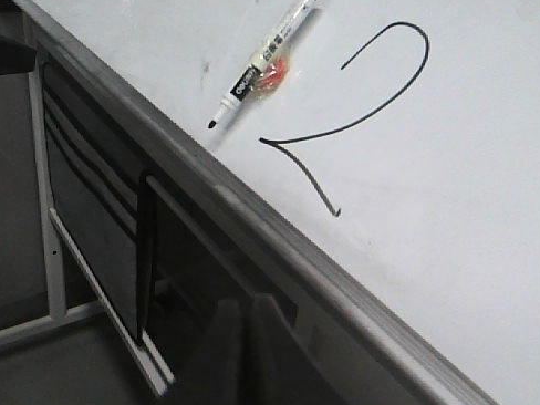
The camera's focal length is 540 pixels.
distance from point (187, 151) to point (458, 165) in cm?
22.0 centimetres
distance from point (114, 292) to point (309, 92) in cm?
55.9 centimetres
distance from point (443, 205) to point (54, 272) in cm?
111.3 centimetres
